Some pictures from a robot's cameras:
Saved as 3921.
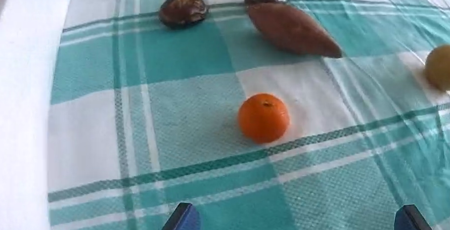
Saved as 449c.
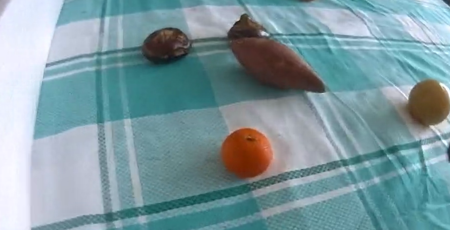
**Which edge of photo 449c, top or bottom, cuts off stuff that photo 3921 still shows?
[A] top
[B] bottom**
B

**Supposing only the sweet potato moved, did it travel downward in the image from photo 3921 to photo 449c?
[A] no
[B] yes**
B

